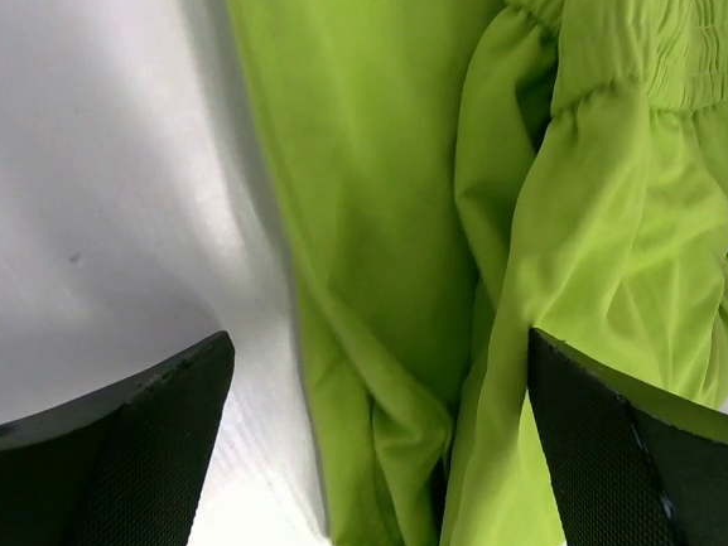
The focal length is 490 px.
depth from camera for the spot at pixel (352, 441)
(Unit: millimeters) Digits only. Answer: 171
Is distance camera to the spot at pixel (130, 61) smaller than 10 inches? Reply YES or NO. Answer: YES
